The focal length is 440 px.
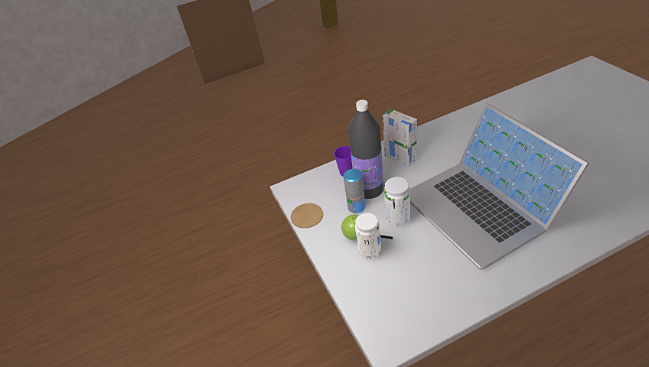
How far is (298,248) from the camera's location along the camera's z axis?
7.438 ft

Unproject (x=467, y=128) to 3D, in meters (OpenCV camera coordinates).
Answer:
(0.487, -0.187, 1.512)

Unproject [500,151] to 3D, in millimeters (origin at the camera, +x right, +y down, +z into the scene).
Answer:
(495, -91, 1243)

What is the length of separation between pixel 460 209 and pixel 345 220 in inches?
12.85

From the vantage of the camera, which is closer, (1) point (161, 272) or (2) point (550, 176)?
(2) point (550, 176)

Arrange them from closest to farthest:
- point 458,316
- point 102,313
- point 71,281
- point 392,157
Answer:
point 458,316, point 392,157, point 102,313, point 71,281

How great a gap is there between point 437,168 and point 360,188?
1.005 ft

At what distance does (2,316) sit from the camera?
7.221ft

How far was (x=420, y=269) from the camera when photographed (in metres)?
1.125

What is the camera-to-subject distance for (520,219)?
1183mm

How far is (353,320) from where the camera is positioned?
1046 millimetres

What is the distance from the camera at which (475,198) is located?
4.129ft

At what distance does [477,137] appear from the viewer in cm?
130.5

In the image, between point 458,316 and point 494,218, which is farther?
point 494,218

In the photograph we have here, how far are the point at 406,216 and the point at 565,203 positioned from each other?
0.440 m

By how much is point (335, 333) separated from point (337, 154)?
888 mm

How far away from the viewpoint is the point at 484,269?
1100mm
